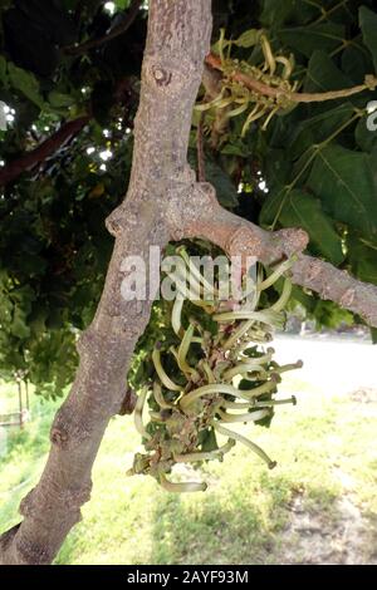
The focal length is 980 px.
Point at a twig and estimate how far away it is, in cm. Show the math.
Location: (200, 151)
Edges: (200, 113), (201, 181)
Apparent span = √((201 − 200)² + (181 − 113)²) = 68 px
Physical span ≈ 4.4 cm
Distance = focal length × physical span / apparent span = 980 × 4.4 / 68 = 63.4 cm
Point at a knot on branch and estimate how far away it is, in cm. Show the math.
Location: (244, 242)
Edges: (226, 240), (262, 246)
Apparent span = √((262 − 226)² + (246 − 240)²) = 36 px
Physical span ≈ 2.0 cm
Distance = focal length × physical span / apparent span = 980 × 2.0 / 36 = 54.4 cm
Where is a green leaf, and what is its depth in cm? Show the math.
Location: (309, 222)
Edges: (280, 196), (343, 255)
Apparent span = √((343 − 280)² + (255 − 196)²) = 86 px
Physical span ≈ 5.8 cm
Distance = focal length × physical span / apparent span = 980 × 5.8 / 86 = 66.1 cm
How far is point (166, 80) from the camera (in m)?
0.51
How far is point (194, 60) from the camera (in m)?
0.51
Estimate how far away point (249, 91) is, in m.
0.66
